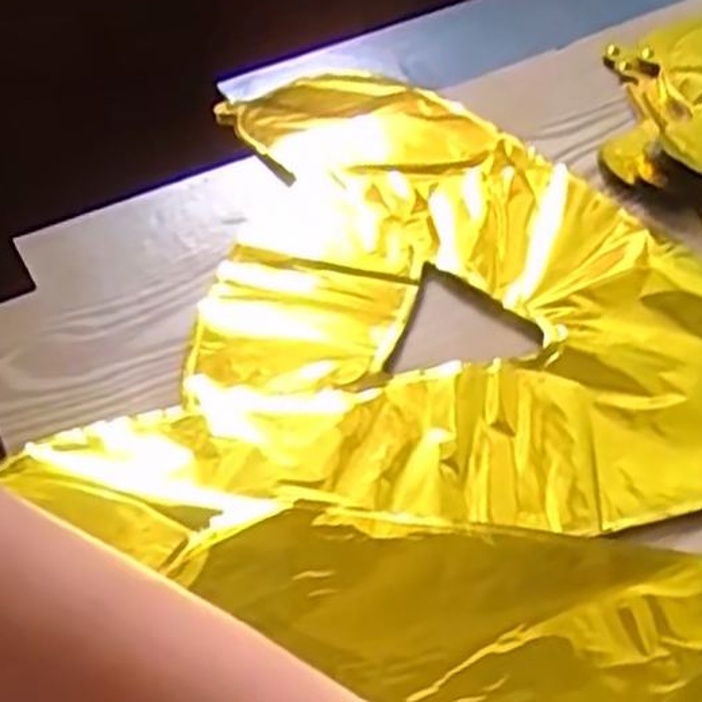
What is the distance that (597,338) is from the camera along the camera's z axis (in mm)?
464

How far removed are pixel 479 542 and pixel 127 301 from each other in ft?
0.701

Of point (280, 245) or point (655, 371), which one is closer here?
point (655, 371)

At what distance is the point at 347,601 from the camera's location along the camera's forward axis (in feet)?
1.230

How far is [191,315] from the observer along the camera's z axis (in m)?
0.477

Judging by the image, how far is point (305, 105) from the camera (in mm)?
596

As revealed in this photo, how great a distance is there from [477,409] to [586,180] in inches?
7.21

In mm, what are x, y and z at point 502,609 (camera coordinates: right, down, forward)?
(58, 99, 372)

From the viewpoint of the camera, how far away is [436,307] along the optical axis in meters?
0.481

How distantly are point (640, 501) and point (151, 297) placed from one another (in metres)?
0.252

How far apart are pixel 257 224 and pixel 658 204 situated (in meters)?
0.220

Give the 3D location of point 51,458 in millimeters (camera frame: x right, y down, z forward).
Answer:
(-124, 45, 416)

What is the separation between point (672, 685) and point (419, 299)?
215 mm

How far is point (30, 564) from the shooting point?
0.296 metres

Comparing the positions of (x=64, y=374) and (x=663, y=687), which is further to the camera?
(x=64, y=374)

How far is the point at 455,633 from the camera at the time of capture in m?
0.367

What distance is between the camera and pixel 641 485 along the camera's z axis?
40.7cm

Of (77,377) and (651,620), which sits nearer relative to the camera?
(651,620)

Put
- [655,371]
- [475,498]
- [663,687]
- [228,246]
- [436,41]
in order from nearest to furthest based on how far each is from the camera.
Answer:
[663,687] < [475,498] < [655,371] < [228,246] < [436,41]

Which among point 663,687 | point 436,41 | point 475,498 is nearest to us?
point 663,687

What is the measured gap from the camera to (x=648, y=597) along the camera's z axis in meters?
0.375

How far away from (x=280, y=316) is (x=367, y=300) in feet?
0.140

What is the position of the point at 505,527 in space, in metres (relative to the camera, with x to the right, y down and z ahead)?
(0.063, 0.071, 0.393)
